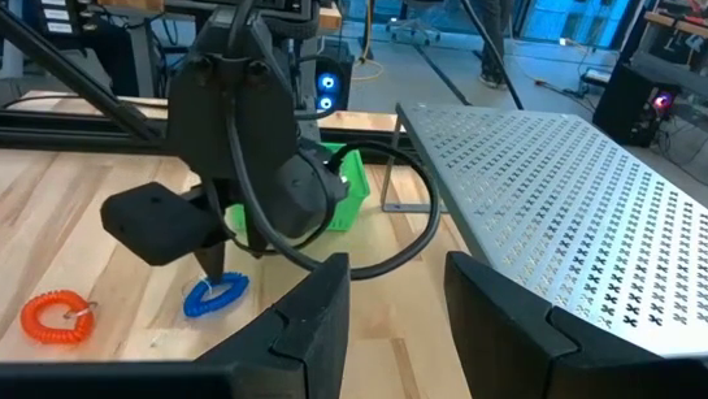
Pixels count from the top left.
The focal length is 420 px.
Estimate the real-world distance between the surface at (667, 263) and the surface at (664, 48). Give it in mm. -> Approx. 3698 millimeters
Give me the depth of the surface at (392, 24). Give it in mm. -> Approx. 4434 millimeters
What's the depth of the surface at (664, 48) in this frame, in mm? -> Approx. 3073 millimeters
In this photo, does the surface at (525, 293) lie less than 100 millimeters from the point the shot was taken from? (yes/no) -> Yes
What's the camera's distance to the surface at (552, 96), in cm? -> Approx. 354.5 centimeters
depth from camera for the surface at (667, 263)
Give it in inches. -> Approx. 10.4 inches
